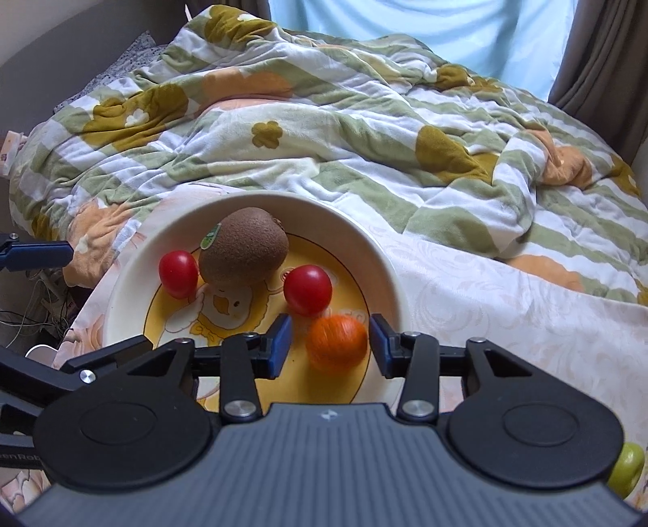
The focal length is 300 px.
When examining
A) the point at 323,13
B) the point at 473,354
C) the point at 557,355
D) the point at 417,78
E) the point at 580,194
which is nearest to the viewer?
the point at 473,354

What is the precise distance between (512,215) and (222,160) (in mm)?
521

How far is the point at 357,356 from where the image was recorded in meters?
0.15

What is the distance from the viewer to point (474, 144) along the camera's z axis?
581 millimetres

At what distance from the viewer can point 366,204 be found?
466 millimetres

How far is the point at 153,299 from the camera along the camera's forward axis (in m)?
0.19

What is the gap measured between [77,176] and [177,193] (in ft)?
1.83

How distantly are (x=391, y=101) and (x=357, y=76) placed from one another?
132 mm

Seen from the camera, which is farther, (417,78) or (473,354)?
(417,78)

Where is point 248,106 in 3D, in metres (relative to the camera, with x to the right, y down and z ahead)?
(-0.172, -0.308, 0.587)

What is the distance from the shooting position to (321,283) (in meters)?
0.18

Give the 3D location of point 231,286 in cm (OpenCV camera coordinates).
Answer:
(-6.1, 2.4, 18.5)

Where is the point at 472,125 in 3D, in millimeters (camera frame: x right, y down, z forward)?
(351, -301, 629)

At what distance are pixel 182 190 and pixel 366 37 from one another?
1.20 metres

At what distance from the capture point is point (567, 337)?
177mm

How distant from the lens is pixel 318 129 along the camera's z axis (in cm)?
54.7

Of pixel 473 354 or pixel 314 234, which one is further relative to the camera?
pixel 314 234

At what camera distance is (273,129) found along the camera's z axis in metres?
0.55

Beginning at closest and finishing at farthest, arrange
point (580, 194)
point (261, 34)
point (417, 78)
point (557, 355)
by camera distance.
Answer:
point (557, 355), point (580, 194), point (261, 34), point (417, 78)

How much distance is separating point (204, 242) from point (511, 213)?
417 millimetres

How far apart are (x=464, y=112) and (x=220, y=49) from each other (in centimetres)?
70.3

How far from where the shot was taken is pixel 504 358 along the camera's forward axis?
7.5 centimetres
